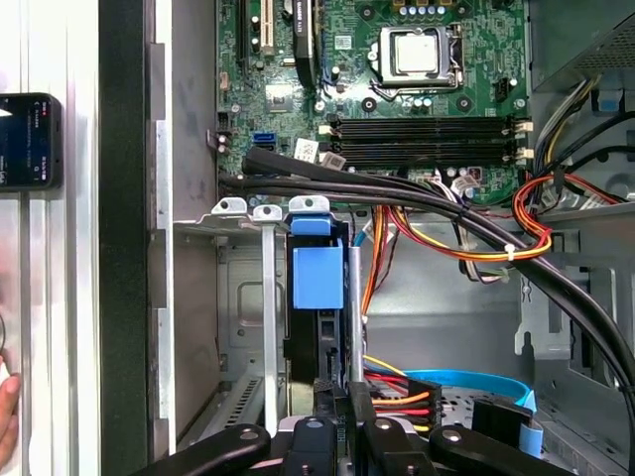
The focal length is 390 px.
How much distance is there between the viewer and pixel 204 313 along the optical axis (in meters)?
0.284

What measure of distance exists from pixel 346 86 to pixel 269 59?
66mm

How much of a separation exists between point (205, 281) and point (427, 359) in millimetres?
188

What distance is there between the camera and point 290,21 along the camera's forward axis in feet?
1.009

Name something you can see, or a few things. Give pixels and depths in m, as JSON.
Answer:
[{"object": "disk", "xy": [317, 328], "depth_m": 0.171}, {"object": "silver metal drive cage", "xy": [233, 288], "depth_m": 0.323}]

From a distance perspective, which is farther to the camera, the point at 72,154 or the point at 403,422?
the point at 72,154

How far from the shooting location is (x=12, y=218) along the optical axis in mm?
333

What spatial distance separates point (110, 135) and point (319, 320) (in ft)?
0.374

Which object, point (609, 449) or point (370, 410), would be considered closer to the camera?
point (370, 410)

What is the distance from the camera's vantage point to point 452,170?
0.981ft

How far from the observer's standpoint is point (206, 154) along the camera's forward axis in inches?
11.61

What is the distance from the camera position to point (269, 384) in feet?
0.557

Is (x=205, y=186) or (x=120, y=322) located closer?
(x=120, y=322)

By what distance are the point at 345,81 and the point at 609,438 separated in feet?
0.978

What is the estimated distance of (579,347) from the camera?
306mm

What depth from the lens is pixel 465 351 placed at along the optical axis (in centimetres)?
32.1

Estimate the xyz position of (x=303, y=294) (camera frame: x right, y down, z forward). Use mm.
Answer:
(-6, 22, 167)

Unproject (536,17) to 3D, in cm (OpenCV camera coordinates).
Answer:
(17.7, -18.3, 31.4)
